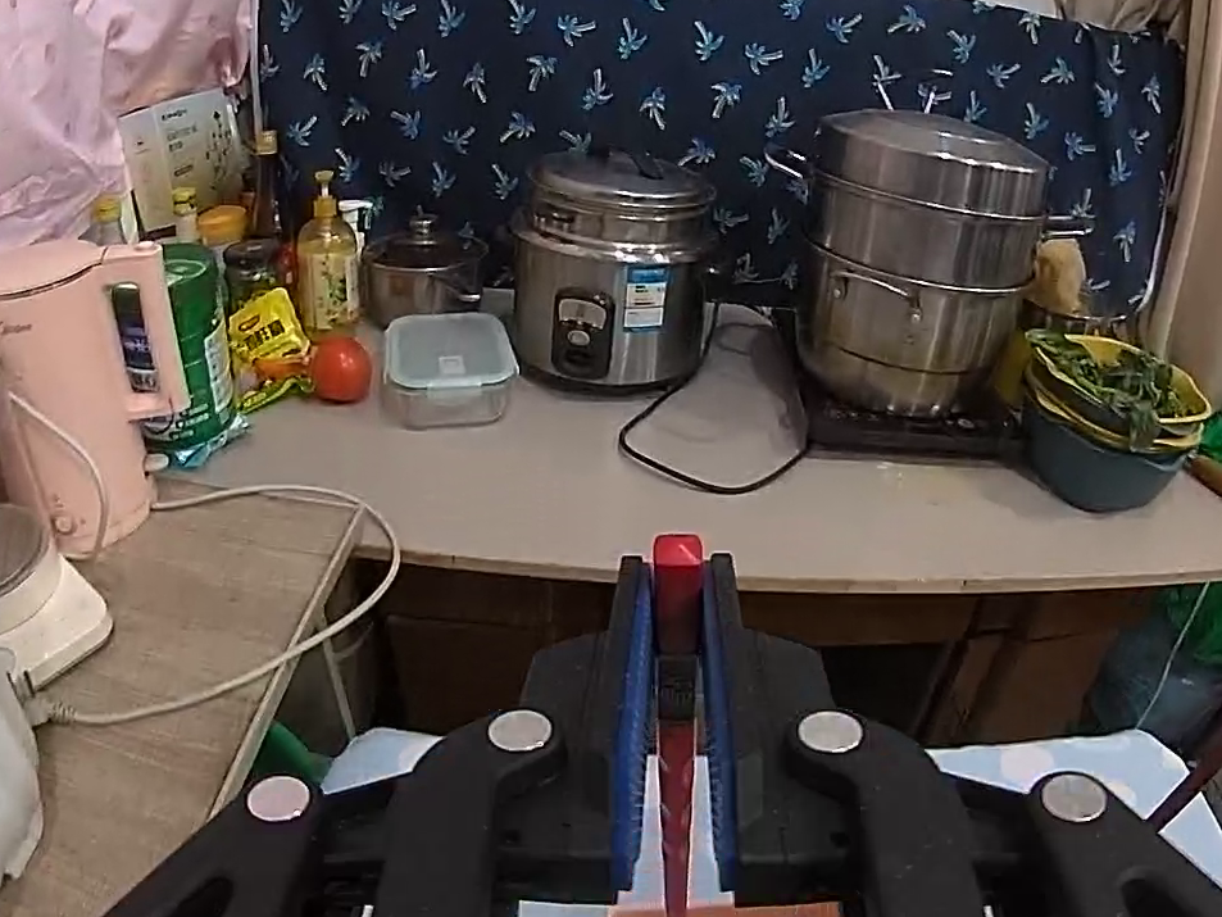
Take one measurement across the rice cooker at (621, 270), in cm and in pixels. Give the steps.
Physical size ≈ 22.6 cm
Opposite edges: (514, 270), (704, 270)
Size in the image = 704 − 514 = 190 px
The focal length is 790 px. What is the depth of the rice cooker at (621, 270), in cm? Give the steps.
Depth = focal length × physical size ÷ size in the image = 790 × 22.6 ÷ 190 = 94.0 cm
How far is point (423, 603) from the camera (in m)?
0.839
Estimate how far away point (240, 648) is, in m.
0.487
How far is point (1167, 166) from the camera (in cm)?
104.2
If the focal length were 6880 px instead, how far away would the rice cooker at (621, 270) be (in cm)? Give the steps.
Depth = focal length × physical size ÷ size in the image = 6880 × 22.6 ÷ 190 = 818.4 cm
